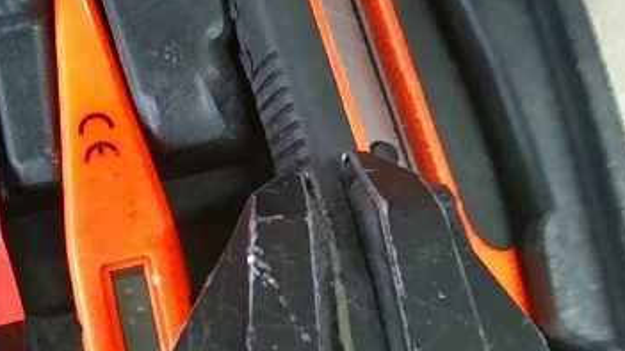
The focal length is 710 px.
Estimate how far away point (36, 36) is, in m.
0.113
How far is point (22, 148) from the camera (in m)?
0.110
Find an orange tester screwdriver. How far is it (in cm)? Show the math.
Location: (114, 243)
Endpoints: (66, 235), (171, 214)
Apparent size = √((171 − 66)² + (235 − 214)²) = 107 px
Real size ≈ 1.6 cm
Depth = focal length × real size ÷ apparent size = 710 × 1.6 ÷ 107 = 10.6 cm
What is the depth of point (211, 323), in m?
0.064
